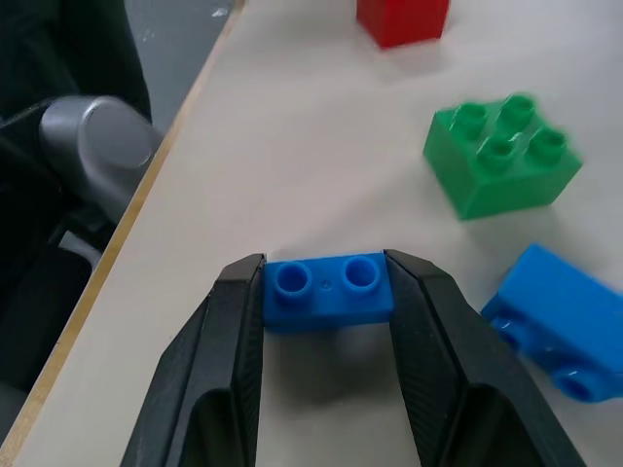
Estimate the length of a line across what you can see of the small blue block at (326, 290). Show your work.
True size: about 1.6 cm
Edge pixels: (323, 258), (330, 327)
Apparent size = sqrt((330 - 323)^2 + (327 - 258)^2) = 69 px
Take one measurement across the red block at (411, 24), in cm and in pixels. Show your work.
True size: about 3.7 cm
Edge pixels: (360, 24), (443, 24)
Apparent size = 443 - 360 = 83 px
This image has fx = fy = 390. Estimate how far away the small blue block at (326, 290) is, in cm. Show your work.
Distance = focal length * true size / apparent size = 390 * 1.6 / 69 = 9.0 cm
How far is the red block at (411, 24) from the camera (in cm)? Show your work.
Distance = focal length * true size / apparent size = 390 * 3.7 / 83 = 17.4 cm
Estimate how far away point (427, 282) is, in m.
0.074
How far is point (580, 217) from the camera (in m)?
0.114
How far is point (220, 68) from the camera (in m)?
0.167
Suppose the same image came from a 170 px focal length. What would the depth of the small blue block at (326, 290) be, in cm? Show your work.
Distance = focal length * true size / apparent size = 170 * 1.6 / 69 = 3.9 cm
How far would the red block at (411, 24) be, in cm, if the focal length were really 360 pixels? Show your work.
Distance = focal length * true size / apparent size = 360 * 3.7 / 83 = 16.0 cm
